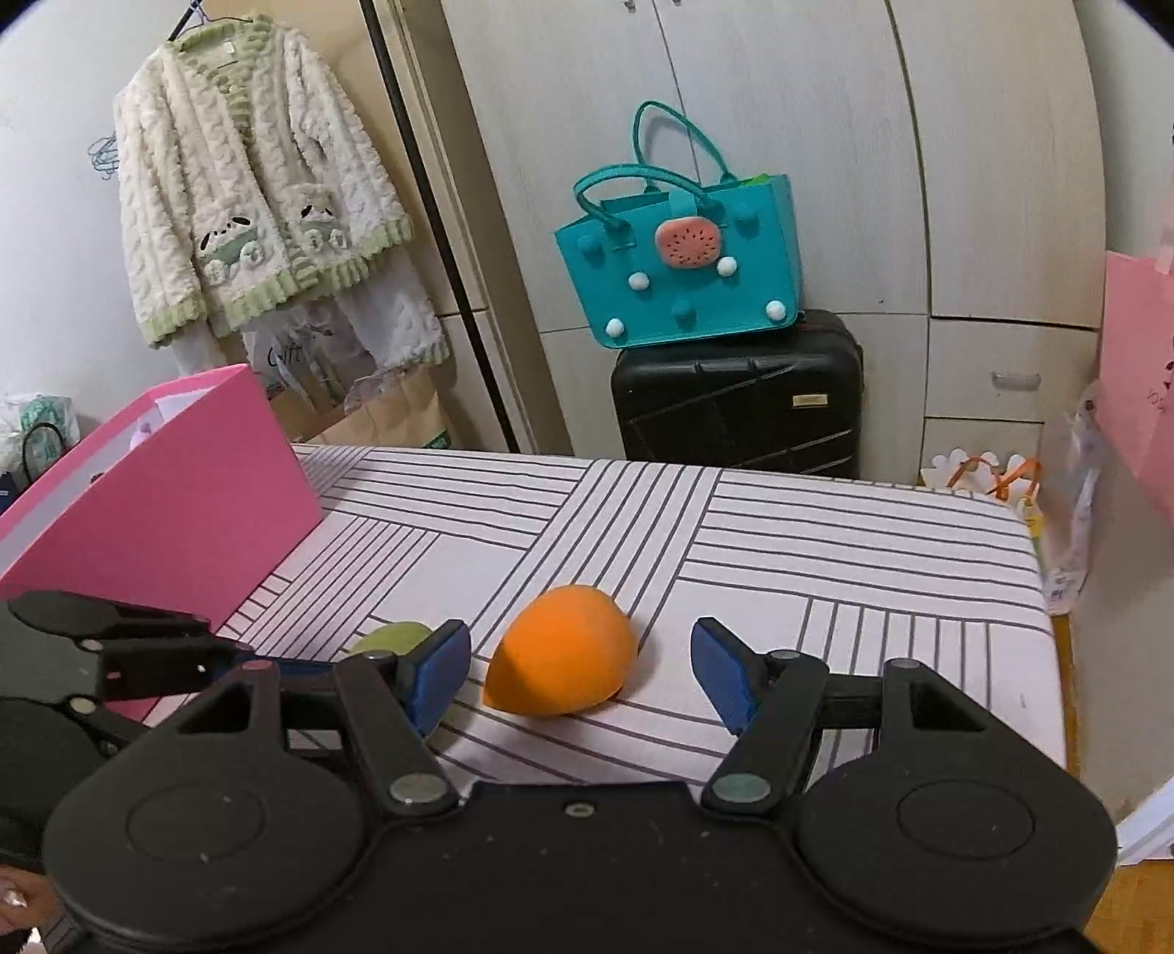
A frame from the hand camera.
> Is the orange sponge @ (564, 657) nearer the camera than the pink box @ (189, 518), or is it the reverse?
the orange sponge
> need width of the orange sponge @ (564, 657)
1.6 in
